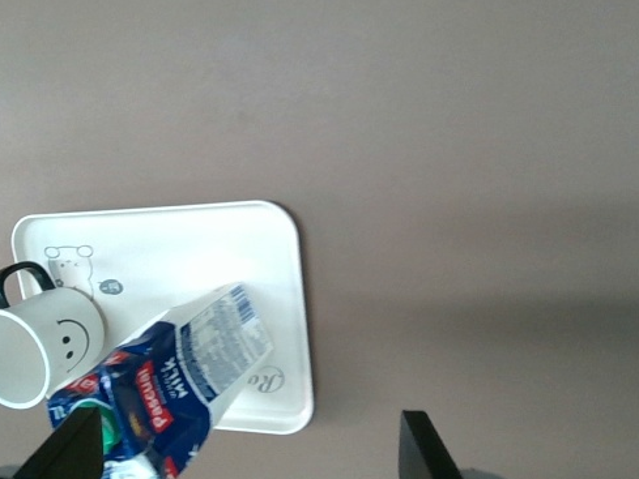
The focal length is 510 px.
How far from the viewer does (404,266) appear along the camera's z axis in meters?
0.419

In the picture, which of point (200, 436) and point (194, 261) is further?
point (194, 261)

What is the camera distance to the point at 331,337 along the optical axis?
448 millimetres

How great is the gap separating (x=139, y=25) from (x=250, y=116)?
12.8 cm

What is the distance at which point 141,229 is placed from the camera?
1.529 ft

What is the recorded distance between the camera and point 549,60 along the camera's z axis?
1.186ft

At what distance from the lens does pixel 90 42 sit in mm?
441

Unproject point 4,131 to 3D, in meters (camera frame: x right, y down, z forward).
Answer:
(-0.315, -0.108, 0.483)

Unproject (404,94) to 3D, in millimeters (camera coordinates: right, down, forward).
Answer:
(64, -110, 389)

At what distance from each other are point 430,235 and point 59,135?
1.169 ft

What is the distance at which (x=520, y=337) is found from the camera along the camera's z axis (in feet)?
1.341

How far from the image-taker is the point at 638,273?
37.9cm

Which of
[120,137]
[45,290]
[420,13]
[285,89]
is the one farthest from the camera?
[45,290]

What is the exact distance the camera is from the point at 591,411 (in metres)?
0.408

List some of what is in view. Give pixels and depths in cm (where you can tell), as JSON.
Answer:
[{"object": "smiley cup", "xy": [25, 343]}, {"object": "milk", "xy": [162, 383], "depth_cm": 32.9}]

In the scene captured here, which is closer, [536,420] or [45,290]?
[536,420]

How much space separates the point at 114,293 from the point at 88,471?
380mm

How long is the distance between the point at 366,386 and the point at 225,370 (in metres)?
0.132
